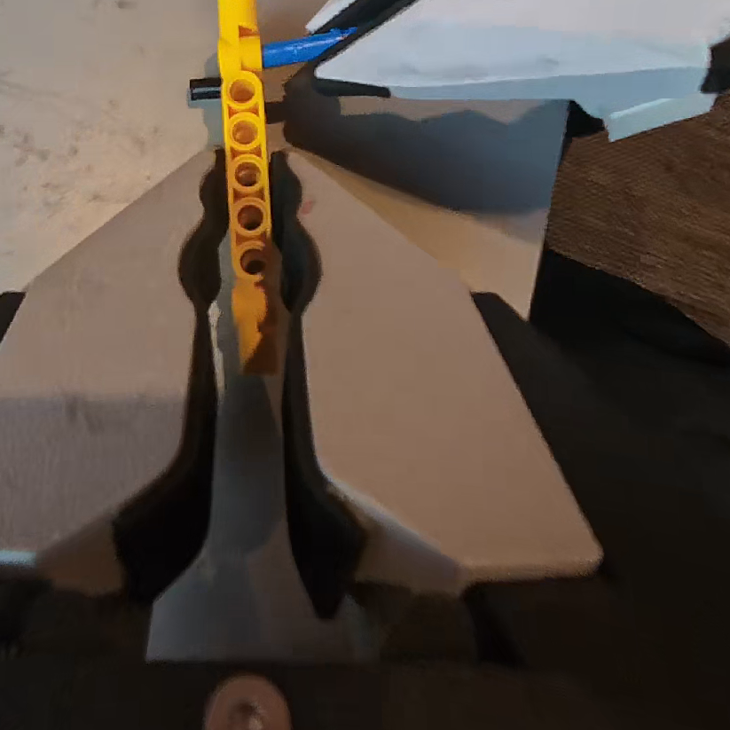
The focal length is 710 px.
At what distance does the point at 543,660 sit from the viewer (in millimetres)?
66

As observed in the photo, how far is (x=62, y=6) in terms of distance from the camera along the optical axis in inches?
5.36

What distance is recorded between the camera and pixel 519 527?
74 mm

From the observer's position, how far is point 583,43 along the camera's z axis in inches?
4.31

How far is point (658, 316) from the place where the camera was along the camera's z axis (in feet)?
1.119

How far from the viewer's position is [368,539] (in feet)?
0.240

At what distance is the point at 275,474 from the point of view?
0.151 meters
